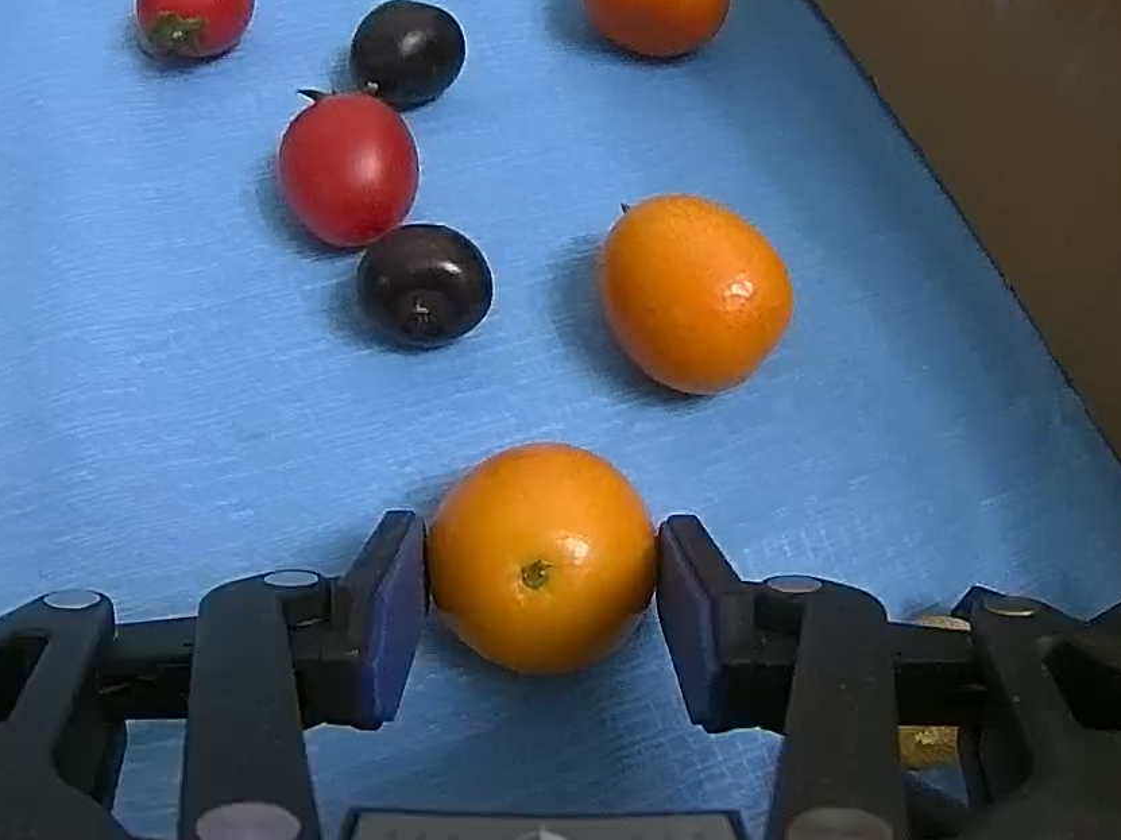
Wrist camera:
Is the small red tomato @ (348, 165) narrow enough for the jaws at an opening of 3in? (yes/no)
Yes.
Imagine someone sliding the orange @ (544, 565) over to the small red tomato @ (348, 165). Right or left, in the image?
Left.
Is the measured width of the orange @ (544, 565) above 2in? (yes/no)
No.
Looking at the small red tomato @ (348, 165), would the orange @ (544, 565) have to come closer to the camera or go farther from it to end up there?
Farther.
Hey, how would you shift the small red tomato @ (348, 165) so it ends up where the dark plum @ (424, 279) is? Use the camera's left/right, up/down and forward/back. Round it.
1in right, 1in down, 1in back.
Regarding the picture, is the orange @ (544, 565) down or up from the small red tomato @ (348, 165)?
Down.
